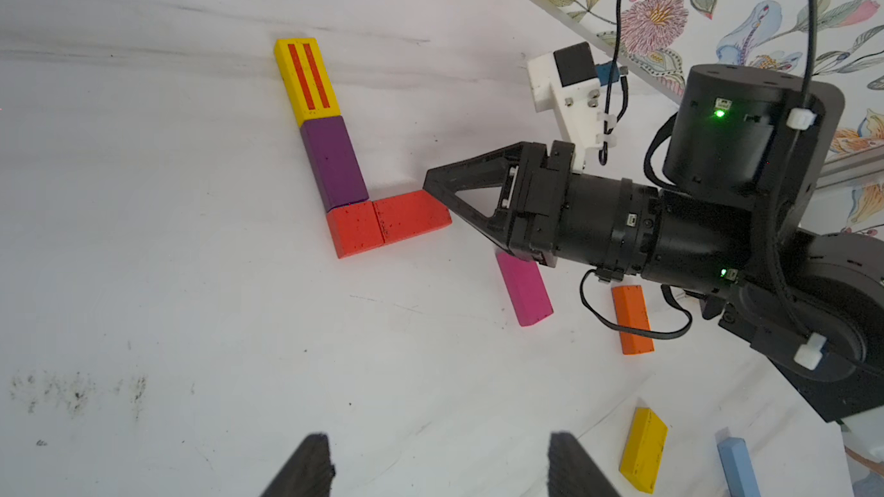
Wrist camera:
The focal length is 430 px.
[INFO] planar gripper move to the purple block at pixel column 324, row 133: Left: 0.08 m, up: 0.00 m
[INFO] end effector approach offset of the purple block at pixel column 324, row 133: 0.23 m
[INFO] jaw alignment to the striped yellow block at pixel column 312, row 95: Left: 0.09 m, up: 0.02 m
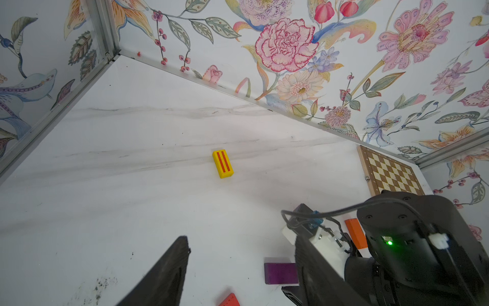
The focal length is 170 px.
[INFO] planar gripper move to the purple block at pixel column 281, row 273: Right: 0.07 m, down: 0.22 m
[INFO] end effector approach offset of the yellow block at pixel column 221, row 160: 0.26 m
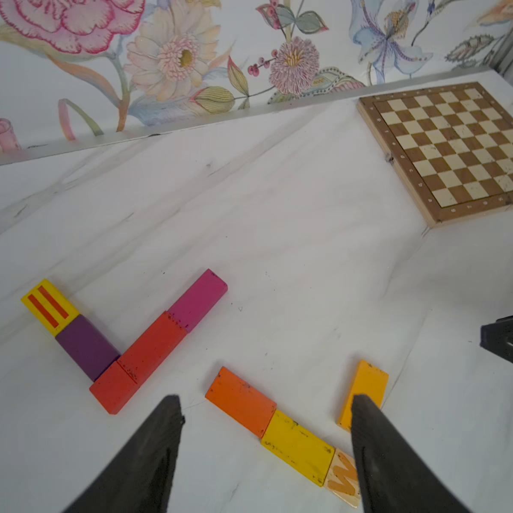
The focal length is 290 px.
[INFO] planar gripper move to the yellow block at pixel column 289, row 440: Right: 0.02 m, down: 0.16 m
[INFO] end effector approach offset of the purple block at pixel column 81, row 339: 0.15 m
